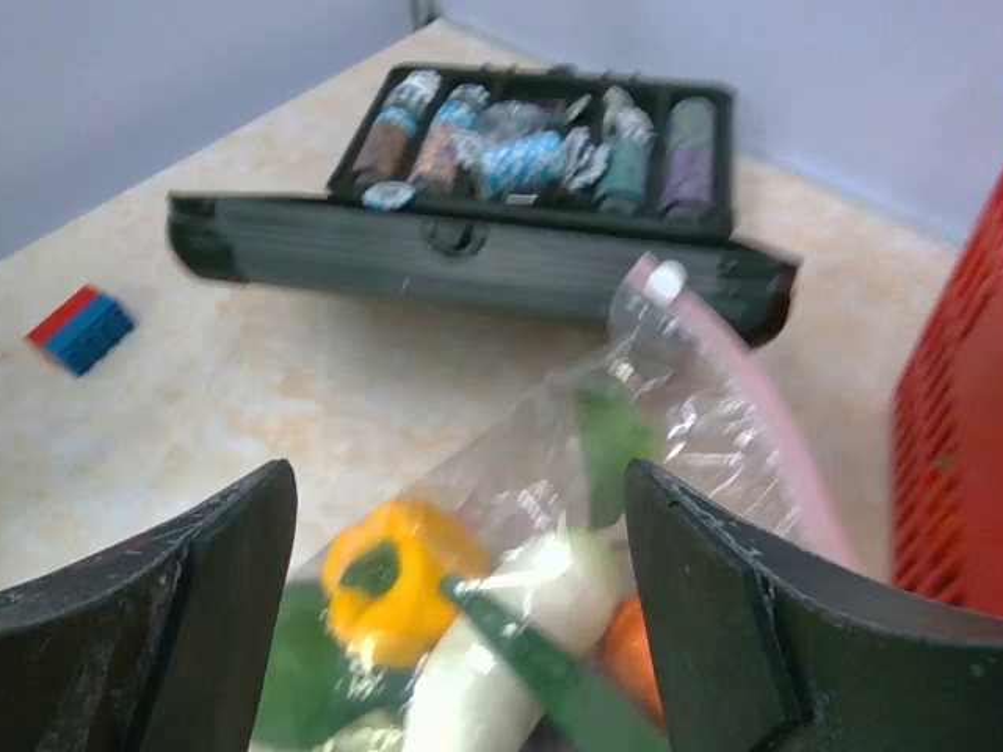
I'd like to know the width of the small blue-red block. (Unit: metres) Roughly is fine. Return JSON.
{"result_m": 0.06}
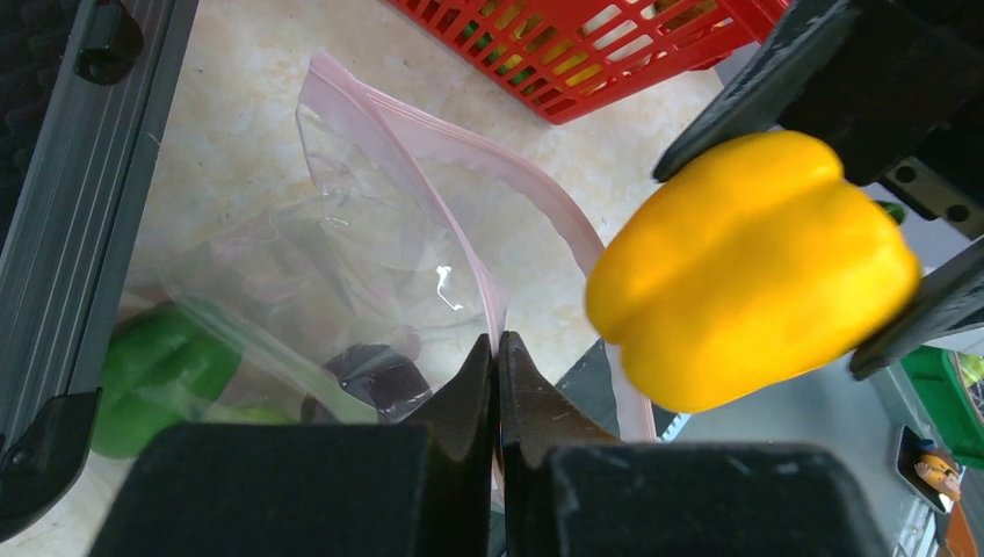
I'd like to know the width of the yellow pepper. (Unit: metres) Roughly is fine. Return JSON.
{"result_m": 0.08}
